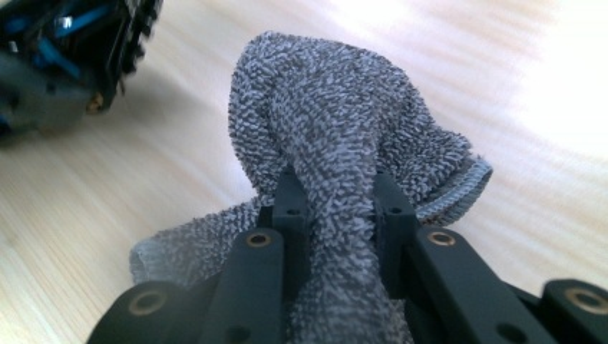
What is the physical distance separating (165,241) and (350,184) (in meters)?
0.07

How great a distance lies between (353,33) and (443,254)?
16.5 centimetres

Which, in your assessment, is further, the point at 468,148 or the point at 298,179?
the point at 468,148

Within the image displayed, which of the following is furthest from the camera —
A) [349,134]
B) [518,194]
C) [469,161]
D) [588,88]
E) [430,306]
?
[588,88]

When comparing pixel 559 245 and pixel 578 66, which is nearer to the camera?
pixel 559 245

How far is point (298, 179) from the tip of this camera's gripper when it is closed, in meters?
0.02

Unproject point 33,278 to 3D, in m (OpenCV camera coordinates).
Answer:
(-0.120, 0.048, 0.138)

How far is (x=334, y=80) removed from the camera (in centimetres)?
10.0

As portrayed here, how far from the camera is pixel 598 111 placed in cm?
16.1

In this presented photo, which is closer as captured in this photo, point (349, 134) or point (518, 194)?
point (349, 134)

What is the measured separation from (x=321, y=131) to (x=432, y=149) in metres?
0.06

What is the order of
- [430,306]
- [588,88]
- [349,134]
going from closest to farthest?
[430,306], [349,134], [588,88]

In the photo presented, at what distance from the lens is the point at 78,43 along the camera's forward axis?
111 millimetres

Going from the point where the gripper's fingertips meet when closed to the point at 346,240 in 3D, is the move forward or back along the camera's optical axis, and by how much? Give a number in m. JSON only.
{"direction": "back", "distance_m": 0.034}

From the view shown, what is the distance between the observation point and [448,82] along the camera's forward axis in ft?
0.57

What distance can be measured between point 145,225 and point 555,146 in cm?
20.2

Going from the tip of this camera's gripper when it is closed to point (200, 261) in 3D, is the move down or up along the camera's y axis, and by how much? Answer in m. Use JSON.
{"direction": "down", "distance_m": 0.022}

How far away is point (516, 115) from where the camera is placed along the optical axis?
0.16m

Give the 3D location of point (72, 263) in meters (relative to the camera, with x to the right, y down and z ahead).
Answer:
(-0.105, 0.041, 0.140)

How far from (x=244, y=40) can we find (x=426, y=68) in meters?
0.11

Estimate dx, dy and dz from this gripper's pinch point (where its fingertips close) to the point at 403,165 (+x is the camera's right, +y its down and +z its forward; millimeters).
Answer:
(30, -9, 8)

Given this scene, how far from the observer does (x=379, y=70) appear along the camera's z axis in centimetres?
10.8

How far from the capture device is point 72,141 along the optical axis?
0.17 metres

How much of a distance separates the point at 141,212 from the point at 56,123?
0.171ft

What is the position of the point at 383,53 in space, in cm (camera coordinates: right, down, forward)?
(4.8, -7.0, 18.5)

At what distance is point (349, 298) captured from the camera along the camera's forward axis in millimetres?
73

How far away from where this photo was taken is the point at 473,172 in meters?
0.12
